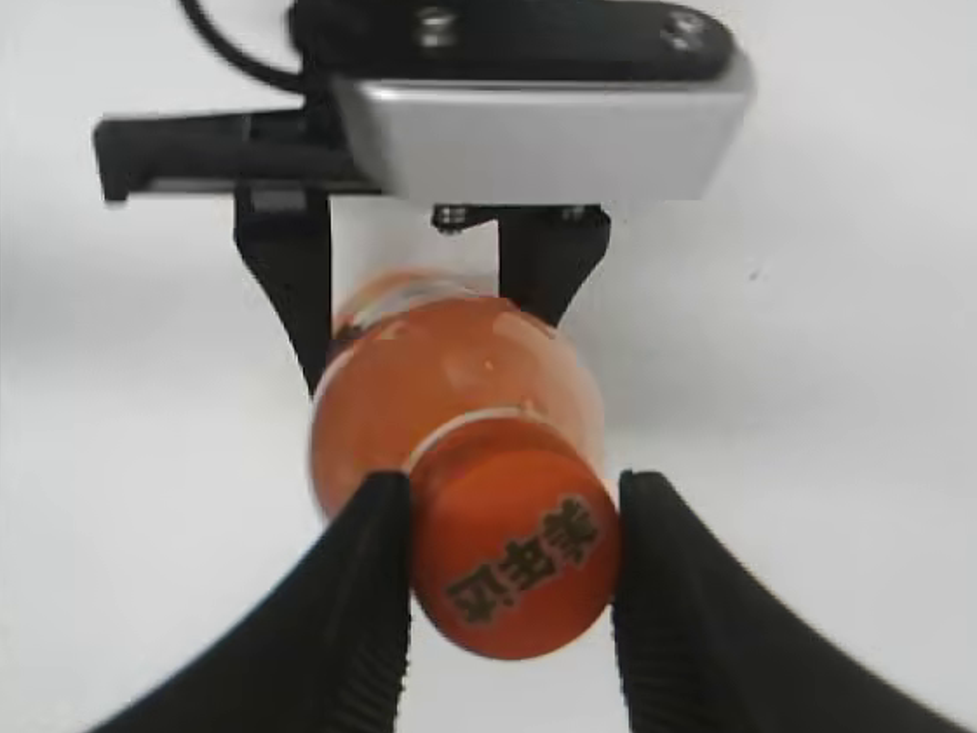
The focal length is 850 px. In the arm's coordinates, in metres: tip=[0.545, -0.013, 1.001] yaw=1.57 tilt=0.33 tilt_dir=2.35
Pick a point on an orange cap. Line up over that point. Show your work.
Orange cap: pixel (514, 558)
Going straight down, the gripper lands at: (516, 541)
Gap right in the picture ≈ -0.003 m
Gap up in the picture ≈ 0.002 m
Picture right, in the arm's axes = (cos(yaw), sin(yaw)) = (cos(1.57), sin(1.57)) = (0.001, 1.000)
Picture up, in the arm's axes = (-sin(yaw), cos(yaw)) = (-1.000, 0.001)
Move = gap right × picture right + gap up × picture up = -0.003 × (0.001, 1.000) + 0.002 × (-1.000, 0.001) = (-0.002, -0.003) m
Target = tip + move = (0.545, -0.013) + (-0.002, -0.003) = (0.543, -0.016) m
Length of the move = √((-0.002)² + (-0.003)²) = 0.004 m
Already lined up (within 0.02 m)? 0.004 < 0.02, so yes
